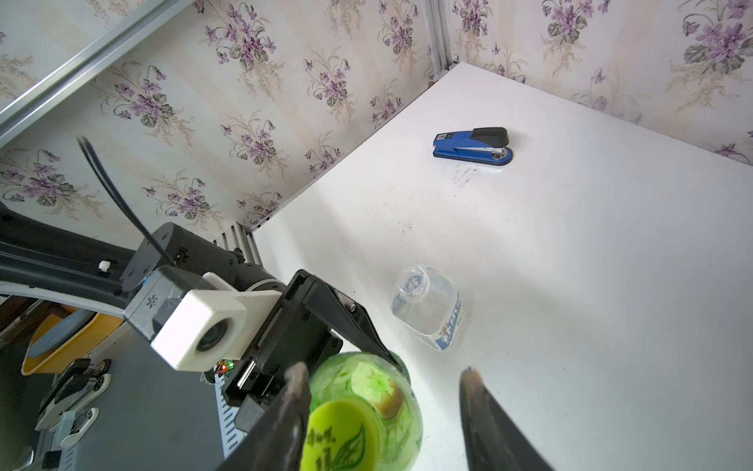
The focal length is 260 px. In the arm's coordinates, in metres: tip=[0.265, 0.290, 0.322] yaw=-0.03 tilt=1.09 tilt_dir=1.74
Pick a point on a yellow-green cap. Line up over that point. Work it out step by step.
Yellow-green cap: pixel (341, 445)
Where the gripper would land: (465, 414)
Error right in the picture ~ -0.015 m
Error up in the picture ~ -0.016 m
Picture right, in the arm's axes = (cos(yaw), sin(yaw)) = (cos(-0.03), sin(-0.03)) = (1.000, -0.030)
Picture up, in the arm's axes = (-sin(yaw), cos(yaw)) = (0.030, 1.000)
Move = error right * picture right + error up * picture up = -0.015 * (1.000, -0.030) + (-0.016) * (0.030, 1.000) = (-0.015, -0.016) m
Goal = tip + move = (0.265, 0.290) + (-0.015, -0.016) = (0.250, 0.274) m
Length of the move = sqrt((-0.015)**2 + (-0.016)**2) = 0.022 m
Already lined up (within 0.02 m)? 0.022 >= 0.02, so no
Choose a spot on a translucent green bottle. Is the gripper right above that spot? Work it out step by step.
Translucent green bottle: pixel (364, 434)
Where the gripper would land: (465, 414)
Error right in the picture ~ -0.009 m
Error up in the picture ~ -0.013 m
Picture right, in the arm's axes = (cos(yaw), sin(yaw)) = (cos(-0.03), sin(-0.03)) = (1.000, -0.030)
Picture up, in the arm's axes = (-sin(yaw), cos(yaw)) = (0.030, 1.000)
Move = error right * picture right + error up * picture up = -0.009 * (1.000, -0.030) + (-0.013) * (0.030, 1.000) = (-0.009, -0.013) m
Goal = tip + move = (0.265, 0.290) + (-0.009, -0.013) = (0.256, 0.277) m
Length of the move = sqrt((-0.009)**2 + (-0.013)**2) = 0.016 m
Lined up (within 0.02 m)? 0.016 < 0.02, so yes
